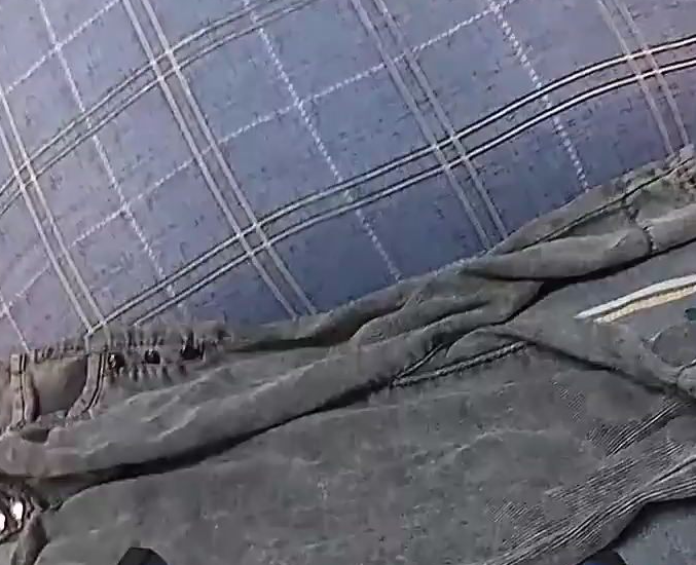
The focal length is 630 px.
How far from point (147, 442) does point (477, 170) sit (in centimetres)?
30.0

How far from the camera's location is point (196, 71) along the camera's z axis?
1.546 ft

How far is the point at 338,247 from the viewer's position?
48.1cm

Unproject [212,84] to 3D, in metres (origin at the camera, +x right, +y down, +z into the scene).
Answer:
(-0.105, -0.156, 0.471)

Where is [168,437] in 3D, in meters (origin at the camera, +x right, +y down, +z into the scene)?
(-0.119, 0.099, 0.395)

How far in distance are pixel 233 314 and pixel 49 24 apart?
31.2 centimetres

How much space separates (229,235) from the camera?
19.23 inches

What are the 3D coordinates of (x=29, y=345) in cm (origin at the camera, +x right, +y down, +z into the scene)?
(-29.5, 5.0, 53.3)

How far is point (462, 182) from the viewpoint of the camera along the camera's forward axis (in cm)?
45.8

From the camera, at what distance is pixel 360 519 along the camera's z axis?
0.967 feet

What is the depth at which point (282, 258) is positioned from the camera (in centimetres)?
48.7

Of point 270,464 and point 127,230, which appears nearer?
point 270,464

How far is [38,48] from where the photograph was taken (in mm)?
489

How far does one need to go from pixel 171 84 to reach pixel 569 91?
0.301 metres

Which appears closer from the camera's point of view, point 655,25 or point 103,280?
point 655,25

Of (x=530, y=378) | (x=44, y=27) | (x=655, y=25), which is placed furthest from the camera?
(x=44, y=27)

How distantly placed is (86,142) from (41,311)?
15.7cm

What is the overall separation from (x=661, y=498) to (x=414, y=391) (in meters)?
0.178

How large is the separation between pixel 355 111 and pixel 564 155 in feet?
0.511

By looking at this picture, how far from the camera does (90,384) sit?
1.637 ft

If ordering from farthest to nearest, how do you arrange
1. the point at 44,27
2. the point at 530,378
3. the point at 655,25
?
the point at 44,27 > the point at 655,25 > the point at 530,378

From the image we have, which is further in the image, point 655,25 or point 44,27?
point 44,27

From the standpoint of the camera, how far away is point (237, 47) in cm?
46.3
